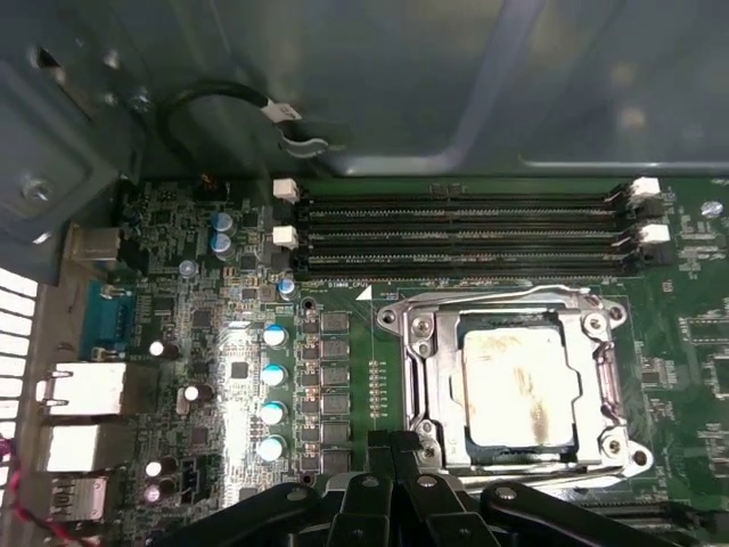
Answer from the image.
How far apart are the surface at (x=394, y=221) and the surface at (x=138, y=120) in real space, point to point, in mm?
102 millimeters
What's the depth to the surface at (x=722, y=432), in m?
0.175 meters
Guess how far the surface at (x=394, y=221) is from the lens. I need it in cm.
19.2 centimeters
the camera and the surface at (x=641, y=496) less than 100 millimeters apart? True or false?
false
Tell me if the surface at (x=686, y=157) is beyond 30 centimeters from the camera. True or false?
false
